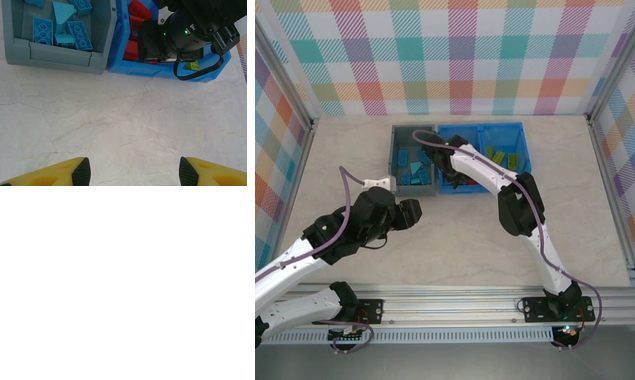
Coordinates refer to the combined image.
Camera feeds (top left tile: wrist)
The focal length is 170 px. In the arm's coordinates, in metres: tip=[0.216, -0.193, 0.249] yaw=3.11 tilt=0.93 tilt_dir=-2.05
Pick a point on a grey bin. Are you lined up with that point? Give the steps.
Grey bin: pixel (60, 56)
Spot straight below the gripper: (65, 165)
Error right in the picture ≈ -0.038 m
Error up in the picture ≈ 0.166 m
Picture right, in the arm's axes = (cos(yaw), sin(yaw)) = (cos(3.11), sin(3.11)) = (-1.000, 0.032)
Picture up, in the arm's axes = (-sin(yaw), cos(yaw)) = (-0.032, -1.000)
Move = error right × picture right + error up × picture up = -0.038 × (-1.000, 0.032) + 0.166 × (-0.032, -1.000) = (0.033, -0.167) m
Goal = tip + move = (0.216, -0.193) + (0.033, -0.167) = (0.249, -0.360) m
Distance to move = √(0.033² + (-0.167)²) = 0.170 m
Lined up (within 0.02 m)? 0.170 ≥ 0.02, so no
